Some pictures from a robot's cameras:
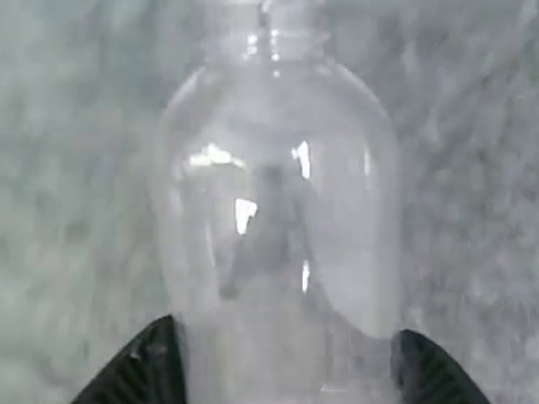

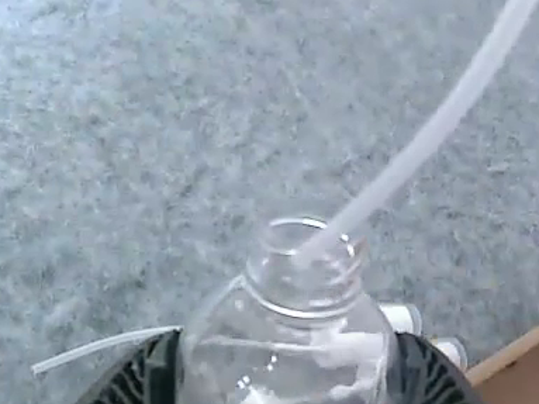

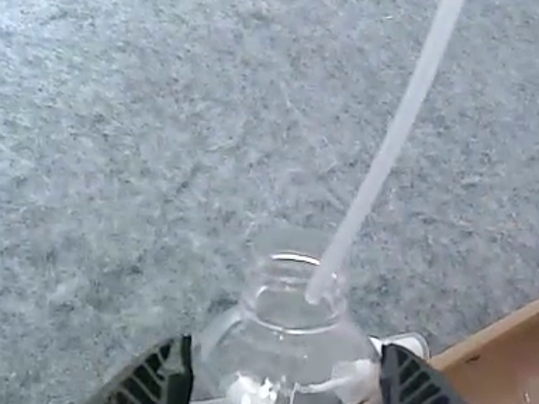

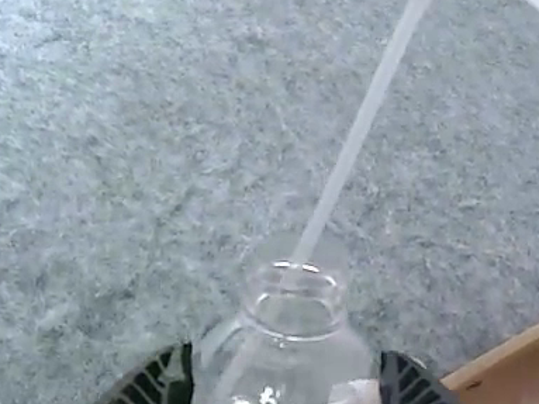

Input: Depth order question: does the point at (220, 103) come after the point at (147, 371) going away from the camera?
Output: Yes
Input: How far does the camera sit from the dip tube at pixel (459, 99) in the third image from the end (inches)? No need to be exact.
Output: Roughly 13 inches.
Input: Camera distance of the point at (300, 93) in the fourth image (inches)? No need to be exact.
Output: Looks like 14 inches.
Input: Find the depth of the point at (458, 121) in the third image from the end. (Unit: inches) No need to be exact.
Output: I'd say 13 inches.
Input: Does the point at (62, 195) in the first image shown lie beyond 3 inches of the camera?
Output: Yes
